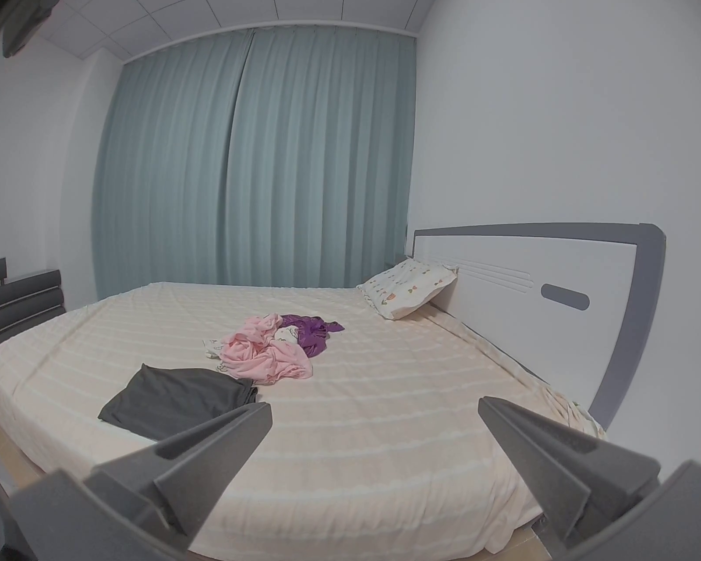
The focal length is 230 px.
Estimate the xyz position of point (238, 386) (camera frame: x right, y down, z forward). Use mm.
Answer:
(-262, 241, 467)

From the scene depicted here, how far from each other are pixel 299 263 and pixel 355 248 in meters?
0.488

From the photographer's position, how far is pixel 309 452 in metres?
0.335

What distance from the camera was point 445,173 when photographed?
3.923 ft

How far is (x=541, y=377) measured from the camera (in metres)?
0.468

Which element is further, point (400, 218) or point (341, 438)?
point (400, 218)

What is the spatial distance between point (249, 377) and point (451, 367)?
0.567m

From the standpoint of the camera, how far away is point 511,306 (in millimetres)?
633

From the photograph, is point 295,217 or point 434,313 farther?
point 295,217

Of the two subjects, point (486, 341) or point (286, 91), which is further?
point (286, 91)

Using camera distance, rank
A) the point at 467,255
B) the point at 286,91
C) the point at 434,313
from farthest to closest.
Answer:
the point at 286,91, the point at 434,313, the point at 467,255

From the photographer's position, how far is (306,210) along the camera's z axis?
1829mm

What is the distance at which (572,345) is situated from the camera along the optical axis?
0.387 meters

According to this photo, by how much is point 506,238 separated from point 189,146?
2454 mm

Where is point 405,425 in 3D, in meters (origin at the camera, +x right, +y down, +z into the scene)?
(0.107, 0.294, 0.400)

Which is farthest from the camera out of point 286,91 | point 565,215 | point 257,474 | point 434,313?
point 286,91

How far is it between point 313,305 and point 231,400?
79.2 cm

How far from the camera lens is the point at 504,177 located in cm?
69.2

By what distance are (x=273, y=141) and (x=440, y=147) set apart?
132.2cm

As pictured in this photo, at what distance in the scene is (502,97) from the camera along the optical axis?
646 millimetres

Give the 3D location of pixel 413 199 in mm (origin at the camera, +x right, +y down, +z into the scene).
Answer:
(500, -652, 1729)

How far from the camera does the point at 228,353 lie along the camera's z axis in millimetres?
529

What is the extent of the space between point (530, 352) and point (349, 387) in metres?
0.530
